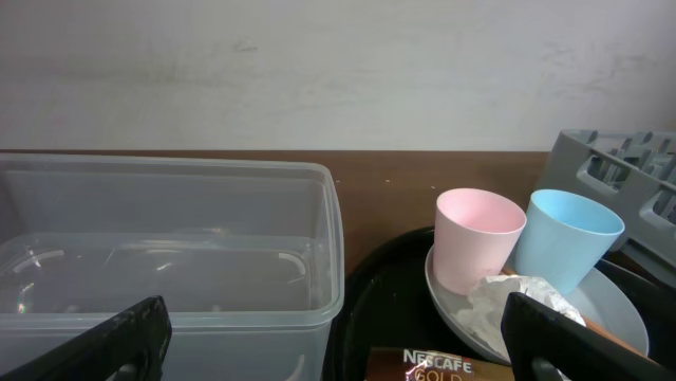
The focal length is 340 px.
Q: Camera distance of the spot at pixel (x=209, y=109)? In centimetres, please. Answer in JSON.
A: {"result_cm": 57.5}
Q: How far into the scene is the spot at pixel (x=646, y=59), counting from the camera? In centimetres, please. Answer in JSON.
A: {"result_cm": 64.8}
Q: How far does the spot at pixel (x=631, y=232) lie from the point of view of this shot? In centimetres, please. Answer in JSON.
A: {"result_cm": 40.5}
